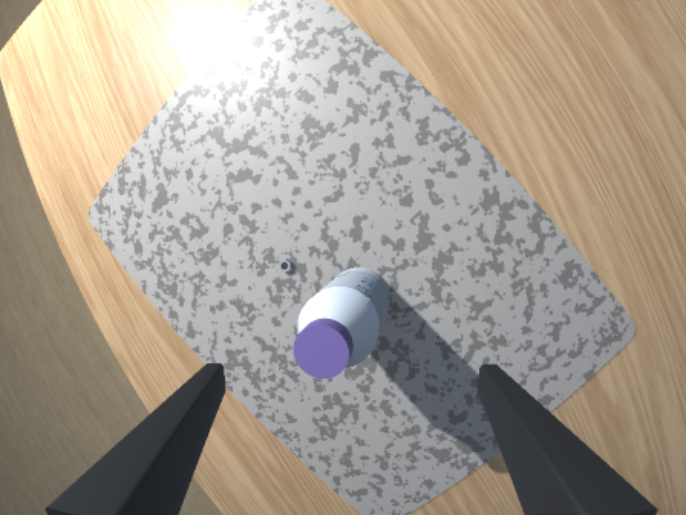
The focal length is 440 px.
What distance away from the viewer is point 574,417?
332 millimetres

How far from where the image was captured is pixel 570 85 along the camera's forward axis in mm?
299

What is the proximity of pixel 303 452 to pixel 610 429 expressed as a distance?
0.923 ft

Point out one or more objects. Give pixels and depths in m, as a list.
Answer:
- bottle (342,322): 0.241 m

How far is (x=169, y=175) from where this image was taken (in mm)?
373

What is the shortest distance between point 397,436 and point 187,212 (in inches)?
10.53

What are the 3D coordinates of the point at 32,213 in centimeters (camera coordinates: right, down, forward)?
(-103.7, -14.2, 123.3)

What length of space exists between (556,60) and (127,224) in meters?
0.402

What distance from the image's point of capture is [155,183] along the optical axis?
0.377 metres

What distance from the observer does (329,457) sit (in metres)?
0.379

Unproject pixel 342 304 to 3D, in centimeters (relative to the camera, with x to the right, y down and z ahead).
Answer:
(0.0, 2.7, 25.2)

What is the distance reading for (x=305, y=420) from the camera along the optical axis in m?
0.378

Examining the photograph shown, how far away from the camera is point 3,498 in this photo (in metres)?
1.555

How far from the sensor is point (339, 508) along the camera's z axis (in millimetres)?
388
